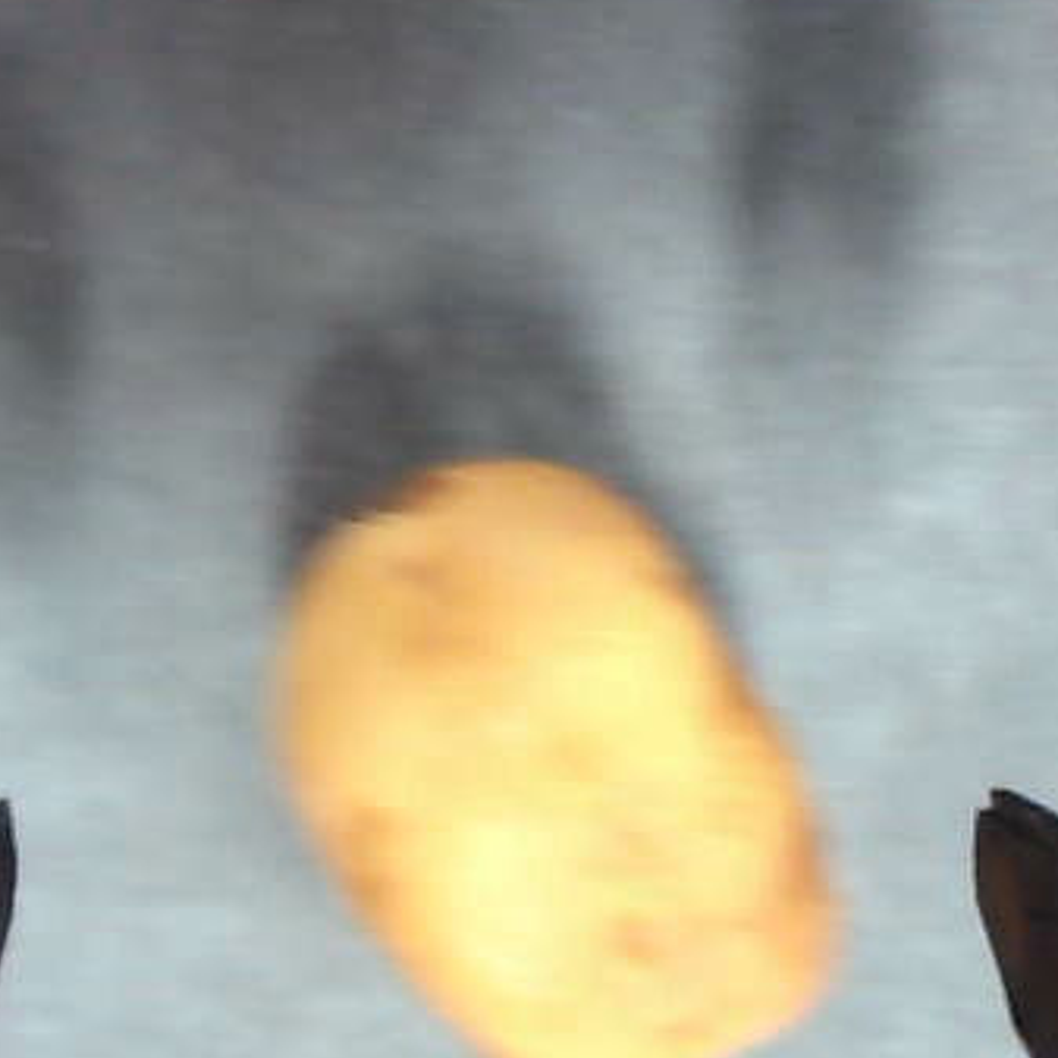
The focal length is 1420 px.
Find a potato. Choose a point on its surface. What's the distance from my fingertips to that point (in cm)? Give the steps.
Where the fingertips would meet: pixel (500, 845), depth ≈ 13.3 cm
Potato: pixel (544, 783), depth ≈ 16.3 cm
Forward = object depth - fingertip depth = 16.3 - 13.3 = 3.0 cm
Right of the fingertips ≈ 0.5 cm
Down from the fingertips ≈ -0.1 cm
Total distance = sqrt(forward^2 + right^2 + down^2) = sqrt(3.0^2 + 0.5^2 + (-0.1)^2) = 3.0 cm
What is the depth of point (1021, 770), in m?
0.25
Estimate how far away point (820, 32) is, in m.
0.22
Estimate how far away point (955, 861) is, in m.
0.25
